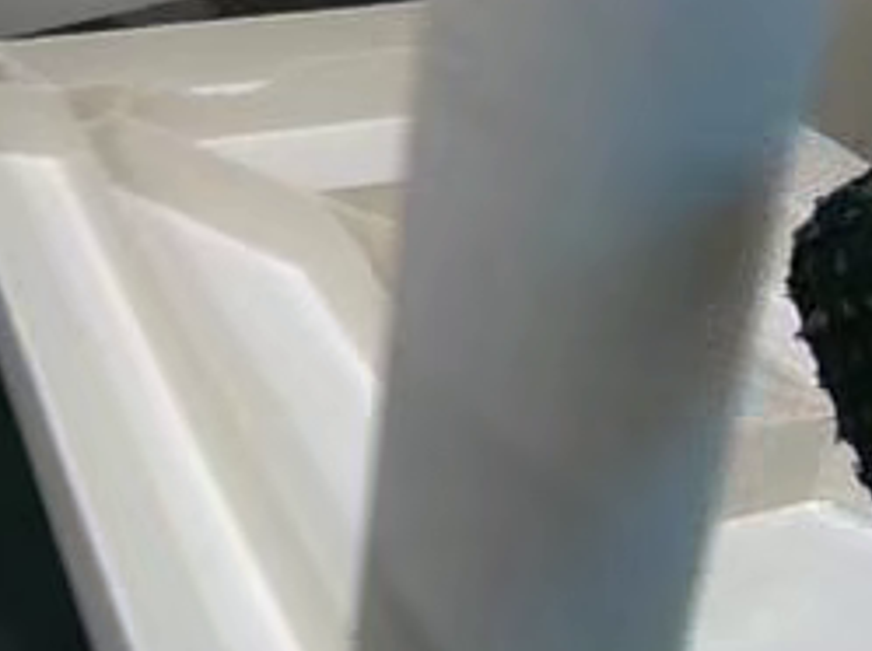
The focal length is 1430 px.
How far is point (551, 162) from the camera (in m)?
0.10
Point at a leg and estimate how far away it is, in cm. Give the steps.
Position in the image: (611, 103)
Opposite edges: (416, 112), (788, 152)
Size in the image = √((788 - 416)² + (152 - 112)²) = 374 px
True size ≈ 2.7 cm
Depth = focal length · true size / size in the image = 1430 · 2.7 / 374 = 10.3 cm
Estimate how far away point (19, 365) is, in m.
0.45
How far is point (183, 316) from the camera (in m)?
0.49
